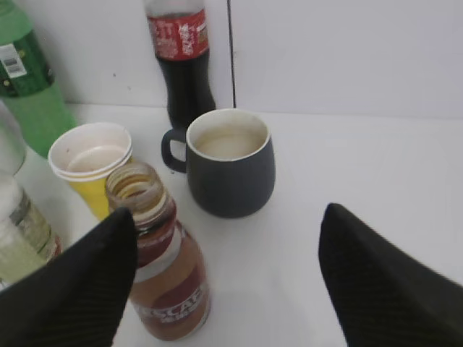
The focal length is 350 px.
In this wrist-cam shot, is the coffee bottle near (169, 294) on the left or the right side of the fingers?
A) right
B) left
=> B)
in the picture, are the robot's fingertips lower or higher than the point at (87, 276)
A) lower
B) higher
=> B)
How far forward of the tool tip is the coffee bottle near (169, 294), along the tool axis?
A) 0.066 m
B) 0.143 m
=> A)
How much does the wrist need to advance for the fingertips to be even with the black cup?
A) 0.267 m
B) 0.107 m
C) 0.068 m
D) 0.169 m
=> D)
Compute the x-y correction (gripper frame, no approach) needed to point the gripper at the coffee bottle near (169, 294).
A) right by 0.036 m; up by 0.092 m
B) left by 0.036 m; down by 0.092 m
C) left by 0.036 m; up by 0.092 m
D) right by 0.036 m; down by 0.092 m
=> B)
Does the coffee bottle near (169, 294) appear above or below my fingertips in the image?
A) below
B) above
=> A)
